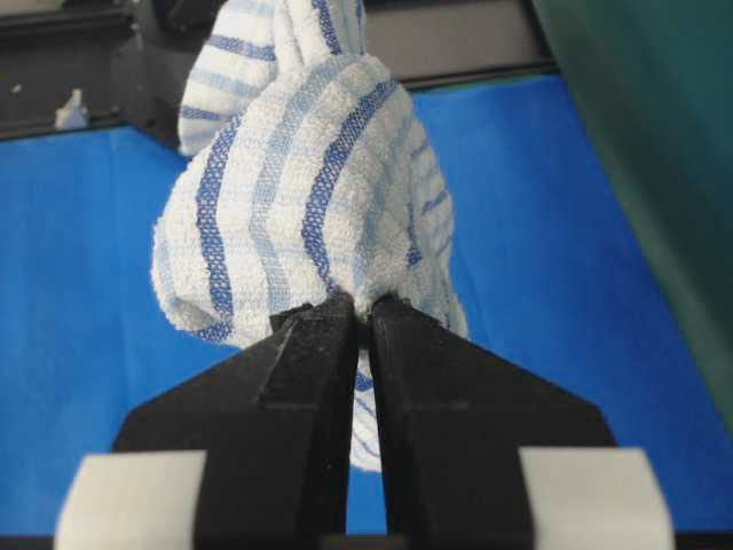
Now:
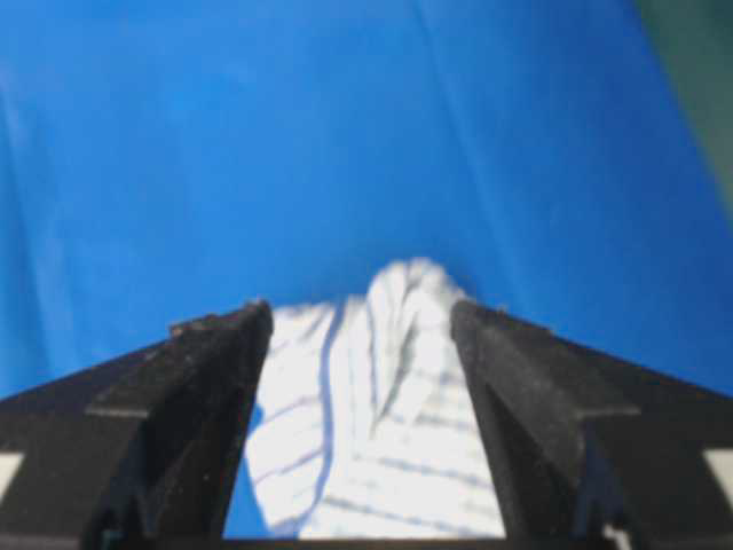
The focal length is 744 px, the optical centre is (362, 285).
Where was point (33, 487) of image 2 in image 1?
on the gripper
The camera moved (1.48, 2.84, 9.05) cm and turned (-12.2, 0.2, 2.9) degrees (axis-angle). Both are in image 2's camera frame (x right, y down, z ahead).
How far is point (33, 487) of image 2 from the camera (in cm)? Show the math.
Same point in image 1: it moves with the camera, so can't triangulate
Estimated depth ≈ 7.0 cm
